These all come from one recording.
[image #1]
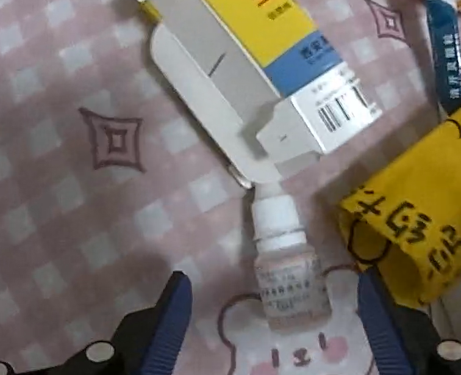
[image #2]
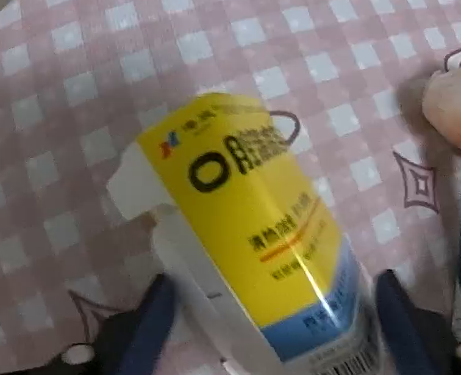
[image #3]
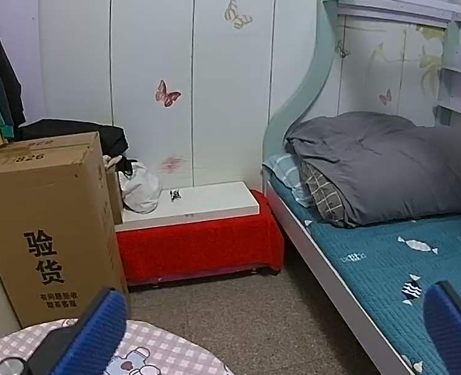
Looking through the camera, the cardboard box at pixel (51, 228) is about 45.3 inches away.
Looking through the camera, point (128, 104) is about 69.1 inches away.
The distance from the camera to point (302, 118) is 76.8 inches.
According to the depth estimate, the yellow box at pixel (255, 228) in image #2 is 3.6 inches from the camera.
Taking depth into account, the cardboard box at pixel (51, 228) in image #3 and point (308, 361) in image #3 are 42.1 inches apart.
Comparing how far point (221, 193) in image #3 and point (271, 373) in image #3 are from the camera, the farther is point (221, 193) in image #3.
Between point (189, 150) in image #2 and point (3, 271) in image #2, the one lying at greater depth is point (3, 271) in image #2.
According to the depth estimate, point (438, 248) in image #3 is 50.1 inches from the camera.
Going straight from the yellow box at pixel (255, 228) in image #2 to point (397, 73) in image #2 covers 4.5 inches.
